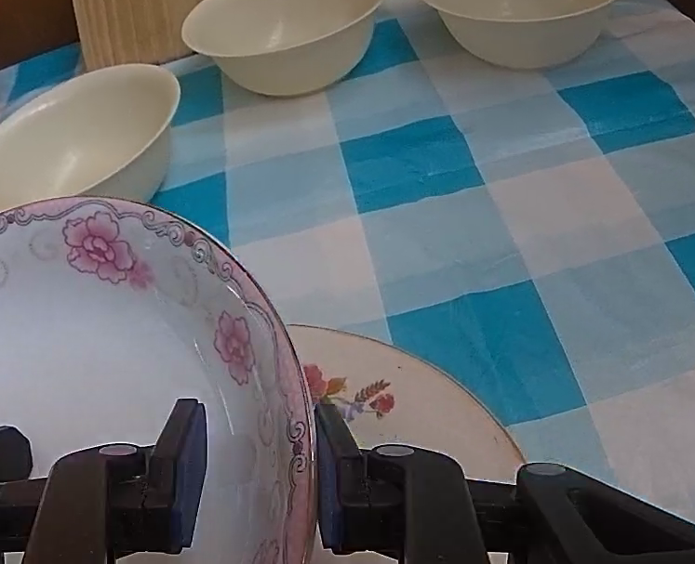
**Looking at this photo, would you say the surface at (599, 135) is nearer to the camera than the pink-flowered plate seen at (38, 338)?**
No

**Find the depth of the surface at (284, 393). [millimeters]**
138 millimeters

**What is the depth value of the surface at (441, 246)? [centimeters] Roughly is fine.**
27 centimeters

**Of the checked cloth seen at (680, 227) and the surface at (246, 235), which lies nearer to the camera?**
The checked cloth seen at (680, 227)

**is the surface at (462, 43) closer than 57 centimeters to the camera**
Yes

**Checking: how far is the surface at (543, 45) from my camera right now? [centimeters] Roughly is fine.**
32 centimeters

